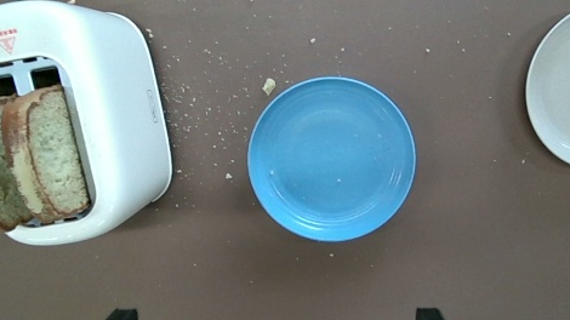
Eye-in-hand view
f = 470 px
If I pad the canvas so the white toaster ends up centred, which side needs the extra padding, left or right?
Answer:
Left
If the gripper moves left in the camera's view, relative to the white toaster is it heading away from it or toward it?
Answer:
Toward it
